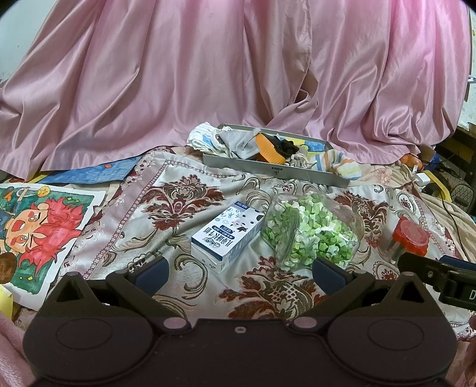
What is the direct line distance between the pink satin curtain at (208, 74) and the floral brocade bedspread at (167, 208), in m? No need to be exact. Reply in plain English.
That's roughly 0.47 meters.
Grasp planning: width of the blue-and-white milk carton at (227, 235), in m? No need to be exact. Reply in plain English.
Looks like 0.06 meters.
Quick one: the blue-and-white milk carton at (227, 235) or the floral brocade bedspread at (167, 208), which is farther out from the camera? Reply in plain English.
Looks like the floral brocade bedspread.
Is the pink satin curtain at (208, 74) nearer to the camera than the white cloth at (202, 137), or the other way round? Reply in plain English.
Looks like the white cloth.
